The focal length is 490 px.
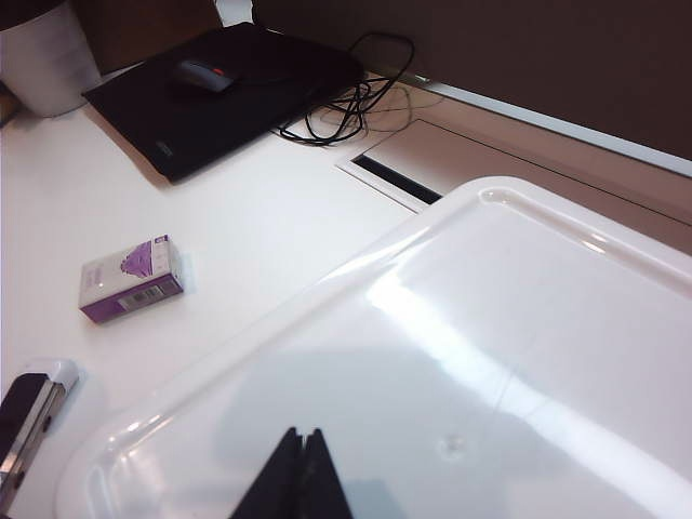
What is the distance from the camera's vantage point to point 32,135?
72.6 centimetres

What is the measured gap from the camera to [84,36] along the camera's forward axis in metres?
0.781

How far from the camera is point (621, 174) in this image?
0.391m

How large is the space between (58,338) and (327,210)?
0.245 m

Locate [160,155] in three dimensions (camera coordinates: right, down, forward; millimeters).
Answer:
(-211, -113, 543)

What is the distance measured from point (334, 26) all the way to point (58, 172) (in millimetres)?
389

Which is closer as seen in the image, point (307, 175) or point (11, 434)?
point (11, 434)

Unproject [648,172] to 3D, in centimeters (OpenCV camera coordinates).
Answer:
(23.1, -6.7, 38.5)

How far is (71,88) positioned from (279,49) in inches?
13.31

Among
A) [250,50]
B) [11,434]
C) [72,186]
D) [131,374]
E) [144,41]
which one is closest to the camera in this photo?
[11,434]

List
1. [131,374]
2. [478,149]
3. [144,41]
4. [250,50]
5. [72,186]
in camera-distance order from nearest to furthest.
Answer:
[131,374] < [478,149] < [72,186] < [250,50] < [144,41]

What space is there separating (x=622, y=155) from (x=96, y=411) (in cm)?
44.6

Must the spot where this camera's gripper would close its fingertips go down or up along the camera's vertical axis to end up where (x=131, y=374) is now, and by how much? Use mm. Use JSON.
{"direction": "down", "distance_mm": 47}

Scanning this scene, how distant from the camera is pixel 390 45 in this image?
0.545m

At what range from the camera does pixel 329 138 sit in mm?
527

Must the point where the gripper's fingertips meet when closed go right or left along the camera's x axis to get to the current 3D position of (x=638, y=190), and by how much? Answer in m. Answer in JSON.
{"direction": "right", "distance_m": 0.226}

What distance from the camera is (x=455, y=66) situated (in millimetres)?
481

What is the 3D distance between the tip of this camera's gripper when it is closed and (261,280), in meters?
0.308

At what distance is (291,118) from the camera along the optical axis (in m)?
0.576

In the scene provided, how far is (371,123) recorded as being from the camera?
1.751ft

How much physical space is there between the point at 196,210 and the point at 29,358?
0.622ft

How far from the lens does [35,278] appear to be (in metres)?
0.467

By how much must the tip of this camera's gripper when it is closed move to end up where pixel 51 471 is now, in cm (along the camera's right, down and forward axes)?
(-18.2, 9.9, 21.7)

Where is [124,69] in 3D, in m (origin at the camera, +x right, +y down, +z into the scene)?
(-0.385, -0.319, 0.837)

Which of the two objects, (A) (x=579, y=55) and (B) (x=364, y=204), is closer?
(A) (x=579, y=55)

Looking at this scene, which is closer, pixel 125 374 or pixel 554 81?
pixel 125 374

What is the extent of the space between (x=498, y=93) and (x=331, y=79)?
0.717 ft
